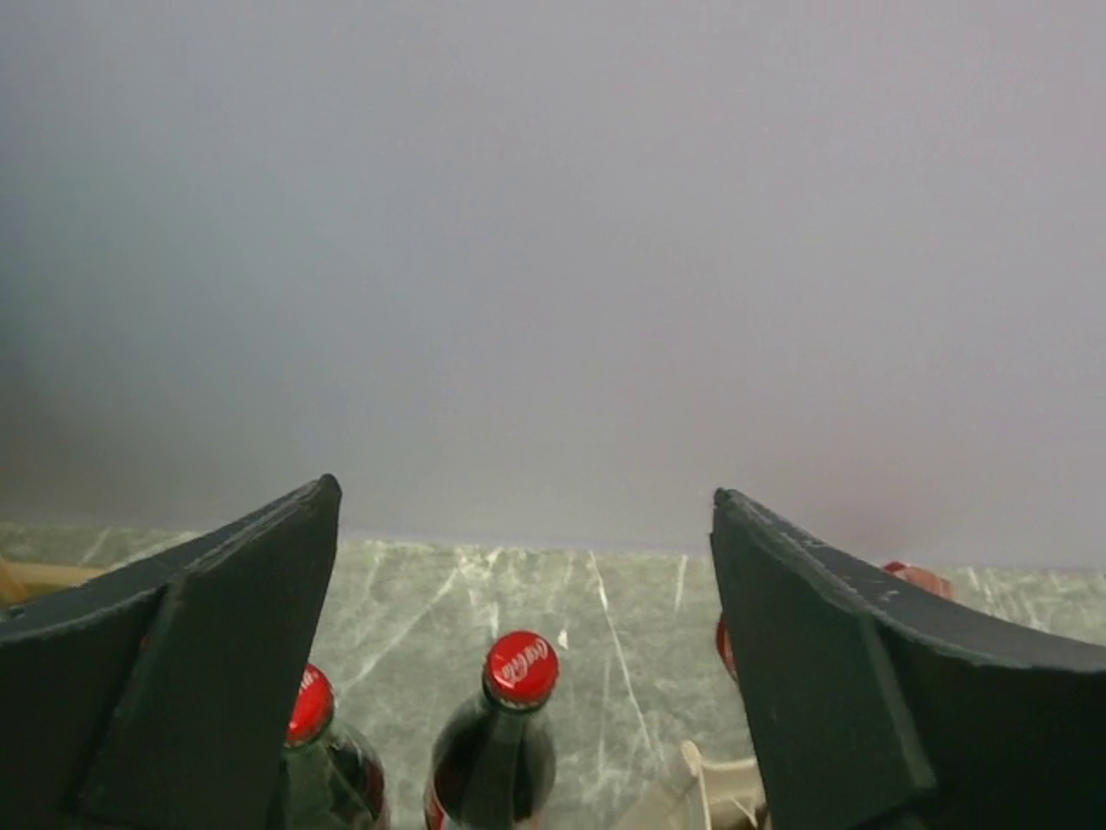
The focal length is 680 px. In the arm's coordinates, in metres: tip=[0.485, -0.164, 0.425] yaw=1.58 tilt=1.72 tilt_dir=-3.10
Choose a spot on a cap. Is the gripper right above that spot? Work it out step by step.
Cap: at (524, 666)
Where the gripper would land: below the image
Gap right in the image ~ 0.018 m
Gap up in the image ~ 0.026 m
Image right, in the arm's axes = (cos(yaw), sin(yaw)) = (cos(1.58), sin(1.58)) = (-0.009, 1.000)
Image up, in the arm's axes = (-sin(yaw), cos(yaw)) = (-1.000, -0.009)
Move = gap right * image right + gap up * image up = 0.018 * (-0.009, 1.000) + 0.026 * (-1.000, -0.009) = (-0.026, 0.018) m
Goal = tip + move = (0.485, -0.164) + (-0.026, 0.018) = (0.459, -0.146) m
Length of the move = sqrt((-0.026)**2 + 0.018**2) = 0.032 m
Lined up (within 0.02 m)? 0.032 >= 0.02, so no
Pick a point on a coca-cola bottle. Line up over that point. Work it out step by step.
Coca-cola bottle: at (493, 770)
Where the gripper would land: below the image
Gap right in the image ~ 0.017 m
Gap up in the image ~ 0.016 m
Image right, in the arm's axes = (cos(yaw), sin(yaw)) = (cos(1.58), sin(1.58)) = (-0.009, 1.000)
Image up, in the arm's axes = (-sin(yaw), cos(yaw)) = (-1.000, -0.009)
Move = gap right * image right + gap up * image up = 0.017 * (-0.009, 1.000) + 0.016 * (-1.000, -0.009) = (-0.016, 0.017) m
Goal = tip + move = (0.485, -0.164) + (-0.016, 0.017) = (0.469, -0.147) m
Length of the move = sqrt((-0.016)**2 + 0.017**2) = 0.023 m
Already lined up (within 0.02 m)? 0.023 >= 0.02, so no
